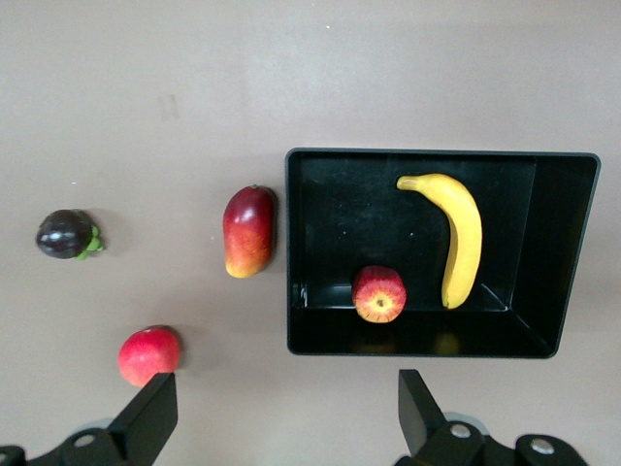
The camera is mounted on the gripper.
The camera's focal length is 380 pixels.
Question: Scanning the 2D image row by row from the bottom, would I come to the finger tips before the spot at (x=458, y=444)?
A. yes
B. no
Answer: B

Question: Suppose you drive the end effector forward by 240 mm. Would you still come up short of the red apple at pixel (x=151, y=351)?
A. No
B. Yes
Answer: B

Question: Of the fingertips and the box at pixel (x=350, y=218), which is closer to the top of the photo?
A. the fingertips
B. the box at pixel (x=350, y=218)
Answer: B

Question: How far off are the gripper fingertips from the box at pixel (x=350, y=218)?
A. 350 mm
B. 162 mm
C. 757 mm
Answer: A

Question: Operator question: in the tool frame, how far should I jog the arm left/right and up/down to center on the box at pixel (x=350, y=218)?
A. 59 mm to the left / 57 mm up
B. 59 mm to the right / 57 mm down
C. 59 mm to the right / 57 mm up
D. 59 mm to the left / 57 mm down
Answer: C

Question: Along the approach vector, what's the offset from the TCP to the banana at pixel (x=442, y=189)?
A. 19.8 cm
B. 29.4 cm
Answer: B

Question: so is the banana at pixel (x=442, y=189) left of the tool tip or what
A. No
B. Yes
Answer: A

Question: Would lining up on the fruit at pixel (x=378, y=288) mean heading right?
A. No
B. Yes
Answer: B

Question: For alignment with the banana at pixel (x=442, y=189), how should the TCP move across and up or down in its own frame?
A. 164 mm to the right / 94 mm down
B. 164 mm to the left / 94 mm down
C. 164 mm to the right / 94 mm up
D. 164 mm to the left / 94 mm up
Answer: C

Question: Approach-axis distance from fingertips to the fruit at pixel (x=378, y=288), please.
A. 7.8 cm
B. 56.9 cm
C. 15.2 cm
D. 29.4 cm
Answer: D

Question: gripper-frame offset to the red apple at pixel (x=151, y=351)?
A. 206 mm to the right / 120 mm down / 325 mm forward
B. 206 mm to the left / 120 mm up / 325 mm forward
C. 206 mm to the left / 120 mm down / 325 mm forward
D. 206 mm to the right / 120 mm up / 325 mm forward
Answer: C

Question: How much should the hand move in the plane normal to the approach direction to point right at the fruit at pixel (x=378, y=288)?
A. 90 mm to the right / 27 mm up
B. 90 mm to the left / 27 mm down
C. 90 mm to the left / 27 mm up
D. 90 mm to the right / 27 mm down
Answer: D

